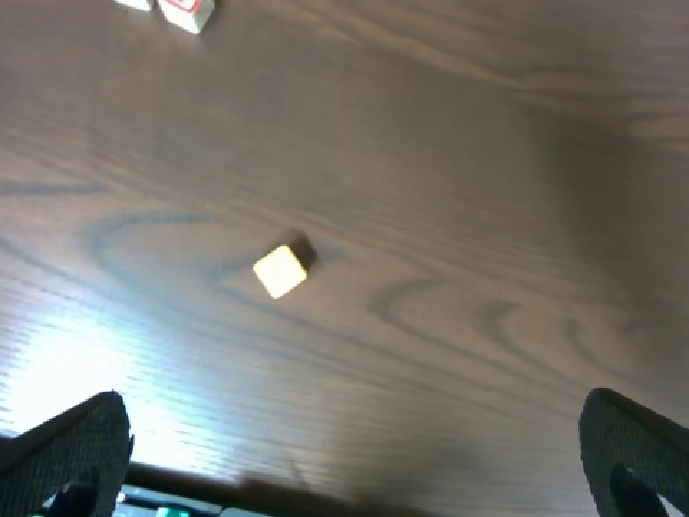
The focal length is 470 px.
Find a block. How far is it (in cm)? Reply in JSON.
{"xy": [280, 270], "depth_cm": 35.1}
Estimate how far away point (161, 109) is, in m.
0.38
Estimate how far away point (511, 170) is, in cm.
41.0
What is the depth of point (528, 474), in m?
0.40
